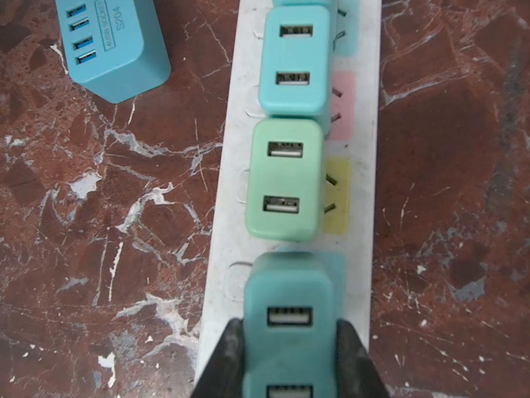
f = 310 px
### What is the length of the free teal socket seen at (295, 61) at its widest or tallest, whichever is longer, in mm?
41 millimetres.

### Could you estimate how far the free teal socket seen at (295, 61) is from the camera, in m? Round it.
0.12 metres.

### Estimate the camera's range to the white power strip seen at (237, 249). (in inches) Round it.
6 inches.

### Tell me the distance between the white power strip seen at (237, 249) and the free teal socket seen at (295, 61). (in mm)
88 millimetres.

